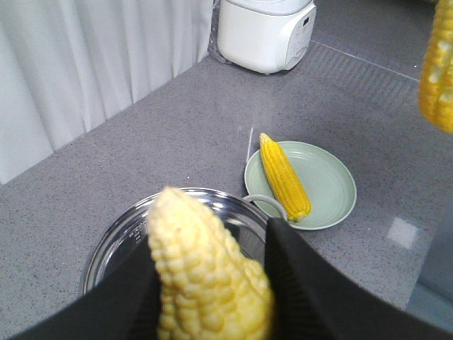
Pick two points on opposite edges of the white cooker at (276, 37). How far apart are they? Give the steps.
Actual span: about 24.0 cm
Opposite edges: (216, 37), (311, 37)
Span in the image = 311 - 216 = 95 px
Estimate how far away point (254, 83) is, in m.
0.867
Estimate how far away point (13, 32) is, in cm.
50.7
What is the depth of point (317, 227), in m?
0.566
